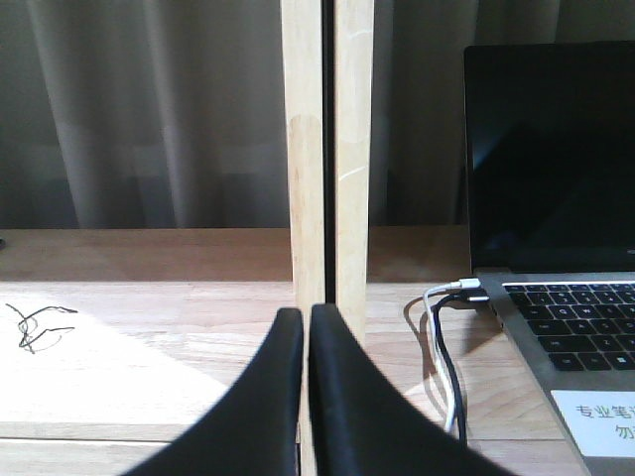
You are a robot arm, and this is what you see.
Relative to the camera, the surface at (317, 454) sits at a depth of ninety-two millimetres.
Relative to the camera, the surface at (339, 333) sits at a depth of one hundred millimetres.
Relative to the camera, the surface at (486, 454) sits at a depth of three hundred thirty millimetres.
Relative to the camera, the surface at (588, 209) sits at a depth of four hundred seventy millimetres.
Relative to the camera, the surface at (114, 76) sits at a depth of six hundred ten millimetres.
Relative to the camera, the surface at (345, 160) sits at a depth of two hundred fifty-three millimetres.
